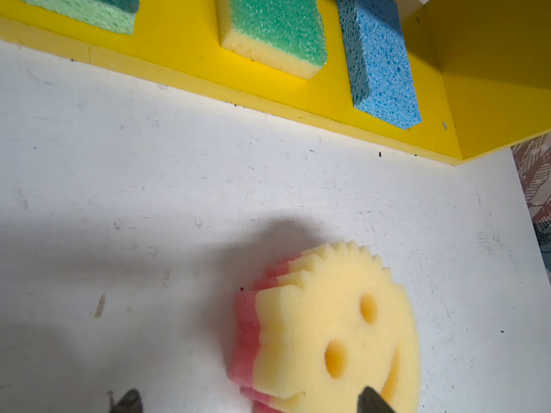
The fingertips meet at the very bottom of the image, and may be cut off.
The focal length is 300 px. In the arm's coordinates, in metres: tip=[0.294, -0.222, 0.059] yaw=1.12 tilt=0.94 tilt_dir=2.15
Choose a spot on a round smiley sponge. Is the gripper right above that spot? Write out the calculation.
Round smiley sponge: at (335, 358)
Going straight down, the gripper lands at: (186, 380)
Error right in the picture ≈ 0.061 m
Error up in the picture ≈ 0.009 m
Picture right, in the arm's axes = (cos(yaw), sin(yaw)) = (cos(1.12), sin(1.12)) = (0.436, 0.900)
Picture up, in the arm's axes = (-sin(yaw), cos(yaw)) = (-0.900, 0.436)
Move = error right · picture right + error up · picture up = 0.061 · (0.436, 0.900) + 0.009 · (-0.900, 0.436) = (0.018, 0.059) m
Target = tip + move = (0.294, -0.222) + (0.018, 0.059) = (0.312, -0.163) m
Distance to move = √(0.018² + 0.059²) = 0.062 m
Lined up (within 0.02 m)? 0.062 ≥ 0.02, so no
